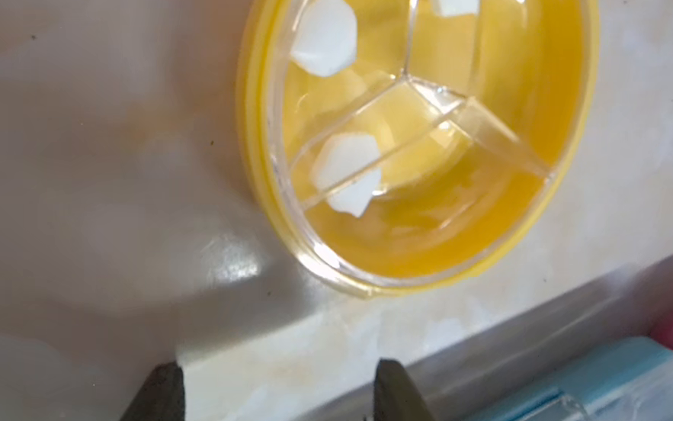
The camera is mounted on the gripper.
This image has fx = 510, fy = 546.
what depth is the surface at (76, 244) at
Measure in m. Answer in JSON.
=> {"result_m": 0.081}
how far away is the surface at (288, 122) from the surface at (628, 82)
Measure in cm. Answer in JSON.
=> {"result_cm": 10.0}
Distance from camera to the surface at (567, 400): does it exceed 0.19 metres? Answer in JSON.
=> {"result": false}
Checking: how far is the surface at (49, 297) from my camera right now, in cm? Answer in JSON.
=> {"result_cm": 8.2}
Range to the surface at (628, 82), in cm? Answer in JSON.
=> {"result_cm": 14.0}
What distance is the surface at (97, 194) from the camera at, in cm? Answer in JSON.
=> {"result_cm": 8.0}
